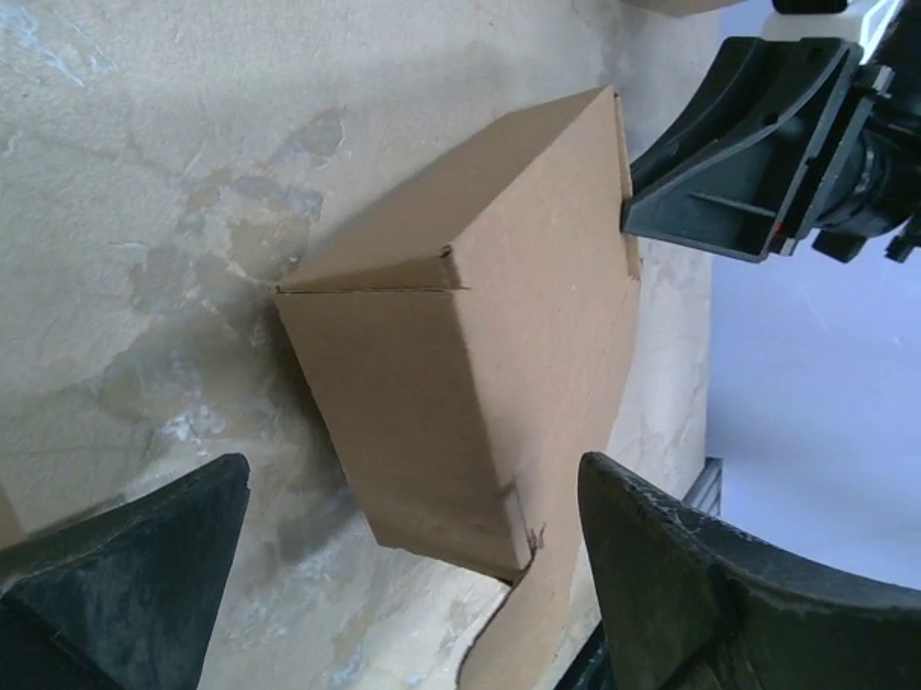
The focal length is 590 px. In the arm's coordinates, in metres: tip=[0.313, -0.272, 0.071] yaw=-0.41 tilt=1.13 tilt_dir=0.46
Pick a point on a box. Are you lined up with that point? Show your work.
Box: pixel (452, 363)
Going straight down, the gripper lands at: (267, 441)
Error right in the picture ≈ -0.003 m
Error up in the picture ≈ 0.026 m
Picture right, in the arm's axes = (cos(yaw), sin(yaw)) = (cos(-0.41), sin(-0.41)) = (0.917, -0.399)
Picture up, in the arm's axes = (-sin(yaw), cos(yaw)) = (0.399, 0.917)
Move = error right × picture right + error up × picture up = -0.003 × (0.917, -0.399) + 0.026 × (0.399, 0.917) = (0.008, 0.025) m
Target = tip + move = (0.313, -0.272) + (0.008, 0.025) = (0.321, -0.247) m
Distance to move = √(0.008² + 0.025²) = 0.026 m
Lined up (within 0.02 m)? 0.026 ≥ 0.02, so no
